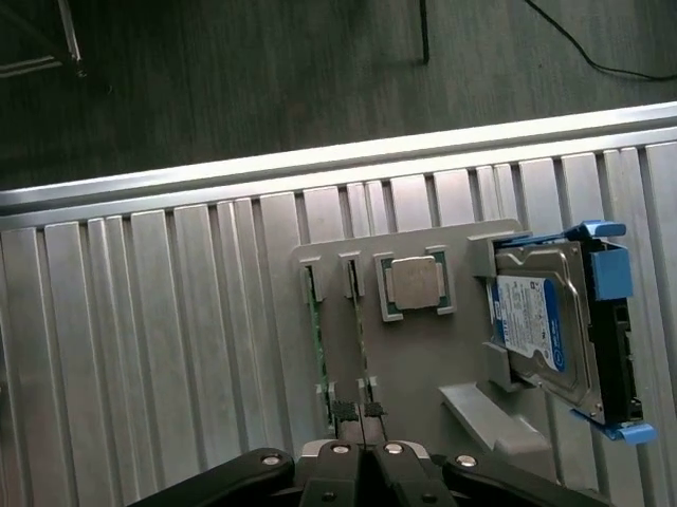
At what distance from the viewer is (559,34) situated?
4.138 ft

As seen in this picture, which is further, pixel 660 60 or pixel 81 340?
pixel 660 60

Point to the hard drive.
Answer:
(534, 327)

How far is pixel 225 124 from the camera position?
121.3cm

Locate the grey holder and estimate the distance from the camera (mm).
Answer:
[423,359], 369 mm

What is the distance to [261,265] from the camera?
1.245 feet

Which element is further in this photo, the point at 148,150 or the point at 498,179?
the point at 148,150

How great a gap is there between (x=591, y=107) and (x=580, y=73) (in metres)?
0.110

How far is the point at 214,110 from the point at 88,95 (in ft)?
1.232

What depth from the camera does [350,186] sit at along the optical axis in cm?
38.0

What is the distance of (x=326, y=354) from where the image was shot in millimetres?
369

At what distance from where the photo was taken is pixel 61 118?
1.210 m

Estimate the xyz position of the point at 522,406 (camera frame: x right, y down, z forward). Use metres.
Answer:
(0.165, 0.132, 0.370)

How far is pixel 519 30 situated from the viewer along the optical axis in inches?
49.52

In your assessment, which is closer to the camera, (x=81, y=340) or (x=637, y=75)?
(x=81, y=340)

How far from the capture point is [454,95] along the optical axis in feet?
4.062

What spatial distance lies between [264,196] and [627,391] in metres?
0.301

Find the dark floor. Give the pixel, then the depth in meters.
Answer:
[263,73], 1.226 meters

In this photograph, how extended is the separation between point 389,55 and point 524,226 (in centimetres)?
103.4

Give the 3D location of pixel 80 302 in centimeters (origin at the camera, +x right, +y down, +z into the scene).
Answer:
(-23.3, 4.0, 37.5)
